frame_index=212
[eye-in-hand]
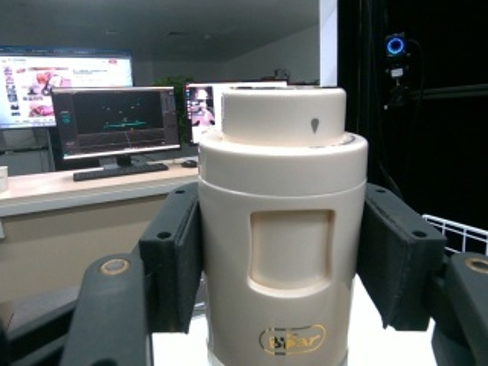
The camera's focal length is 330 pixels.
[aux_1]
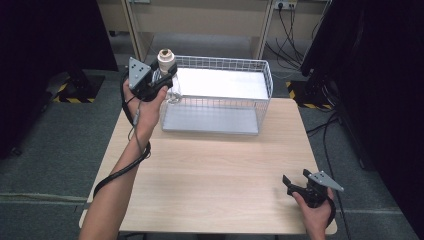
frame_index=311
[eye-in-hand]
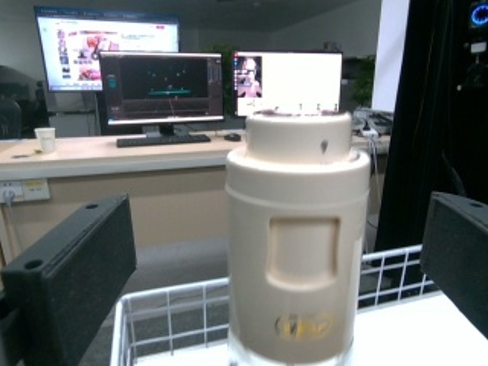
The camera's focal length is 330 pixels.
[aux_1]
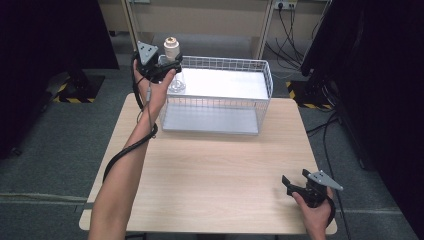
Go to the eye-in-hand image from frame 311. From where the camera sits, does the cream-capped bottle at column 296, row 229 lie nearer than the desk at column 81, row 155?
yes
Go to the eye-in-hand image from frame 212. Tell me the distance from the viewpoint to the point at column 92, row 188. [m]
1.35 m
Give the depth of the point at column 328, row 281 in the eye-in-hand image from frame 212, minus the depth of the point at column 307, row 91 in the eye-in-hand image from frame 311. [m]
-1.74 m
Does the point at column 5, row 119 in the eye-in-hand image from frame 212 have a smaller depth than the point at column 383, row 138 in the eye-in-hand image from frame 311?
no
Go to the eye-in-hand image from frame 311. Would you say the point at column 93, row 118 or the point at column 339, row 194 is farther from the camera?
the point at column 93, row 118
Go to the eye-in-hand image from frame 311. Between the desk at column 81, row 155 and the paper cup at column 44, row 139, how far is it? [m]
0.20 m
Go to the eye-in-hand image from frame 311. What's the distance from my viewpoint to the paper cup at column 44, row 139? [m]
1.35 m
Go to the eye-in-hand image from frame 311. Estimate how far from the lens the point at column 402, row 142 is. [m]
1.32 m
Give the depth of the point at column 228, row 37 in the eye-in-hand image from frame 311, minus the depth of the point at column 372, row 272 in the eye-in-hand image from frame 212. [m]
5.69 m
